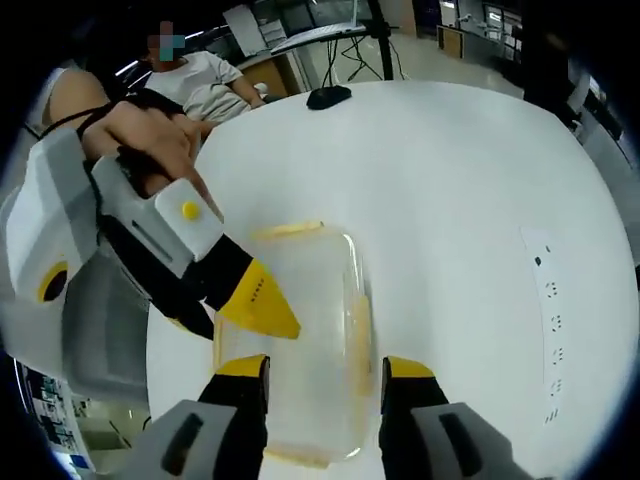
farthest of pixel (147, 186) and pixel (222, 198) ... Pixel (222, 198).
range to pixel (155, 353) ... 23 cm.
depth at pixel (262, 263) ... 24 cm.
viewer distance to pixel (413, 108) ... 30 cm.
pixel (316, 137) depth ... 32 cm.
